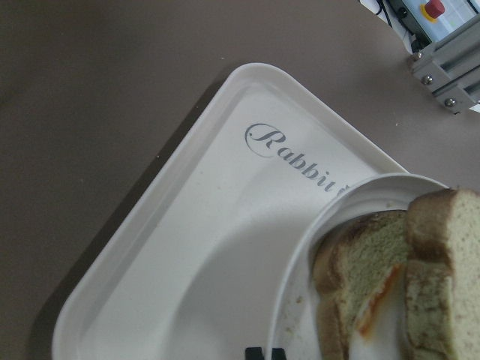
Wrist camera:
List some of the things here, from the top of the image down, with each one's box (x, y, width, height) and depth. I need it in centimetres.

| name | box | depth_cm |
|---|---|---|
| white tray | [52, 64, 354, 296] | 18.3 |
| bread slice | [405, 190, 75, 170] | 13.4 |
| bread slice | [313, 210, 97, 150] | 16.2 |

